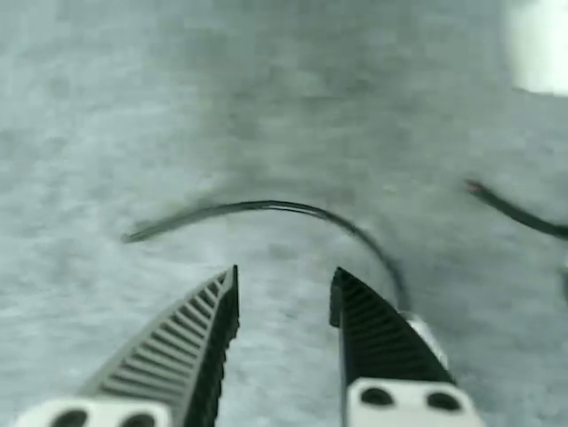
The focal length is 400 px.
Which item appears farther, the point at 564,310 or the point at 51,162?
the point at 564,310

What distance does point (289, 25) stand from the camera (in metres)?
0.131

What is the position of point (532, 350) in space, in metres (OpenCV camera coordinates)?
(0.107, 0.059, 0.174)

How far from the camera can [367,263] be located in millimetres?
160

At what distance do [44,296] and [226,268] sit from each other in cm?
7.3

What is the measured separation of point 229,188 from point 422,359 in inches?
3.46

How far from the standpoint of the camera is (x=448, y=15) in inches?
5.17

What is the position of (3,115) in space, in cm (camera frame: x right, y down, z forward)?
(-9.5, -3.3, 13.6)

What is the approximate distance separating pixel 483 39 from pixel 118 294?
0.162m

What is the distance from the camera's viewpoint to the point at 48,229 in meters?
0.151

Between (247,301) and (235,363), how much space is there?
0.031 meters

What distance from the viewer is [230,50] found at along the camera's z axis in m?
0.132

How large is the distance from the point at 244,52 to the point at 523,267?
0.135m

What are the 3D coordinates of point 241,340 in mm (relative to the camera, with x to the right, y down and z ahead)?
(-18, 53, 170)

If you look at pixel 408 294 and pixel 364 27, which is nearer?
pixel 364 27

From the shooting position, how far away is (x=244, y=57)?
0.437 ft

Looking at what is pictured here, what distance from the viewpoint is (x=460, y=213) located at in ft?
0.507

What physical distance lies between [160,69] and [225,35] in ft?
0.080

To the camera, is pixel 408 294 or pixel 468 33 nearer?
pixel 468 33

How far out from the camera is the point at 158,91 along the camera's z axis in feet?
0.445

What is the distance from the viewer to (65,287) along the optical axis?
159 millimetres
